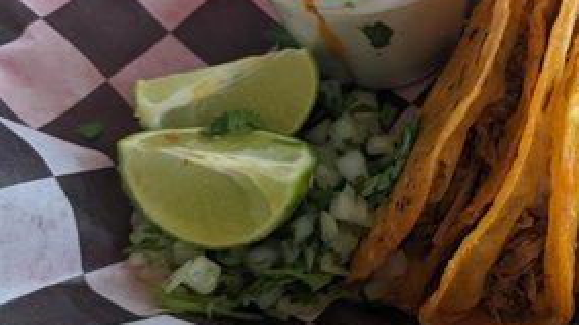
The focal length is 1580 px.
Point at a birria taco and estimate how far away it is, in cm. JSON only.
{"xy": [508, 148], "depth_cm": 42.4}
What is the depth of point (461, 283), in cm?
40.8
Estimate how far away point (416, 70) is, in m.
0.489
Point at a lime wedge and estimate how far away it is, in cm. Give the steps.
Location: (215, 182)
Edges: (121, 178), (307, 187)
Size in pixels = √((307 − 121)² + (187 − 178)²) = 186 px
Physical size ≈ 5.0 cm
Distance = focal length × physical size ÷ size in pixels = 1580 × 5.0 ÷ 186 = 42.5 cm
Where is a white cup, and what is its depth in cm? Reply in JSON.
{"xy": [373, 7], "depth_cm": 44.7}
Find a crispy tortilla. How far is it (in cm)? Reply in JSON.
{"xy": [547, 170], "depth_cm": 40.4}
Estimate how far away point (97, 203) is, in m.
0.439
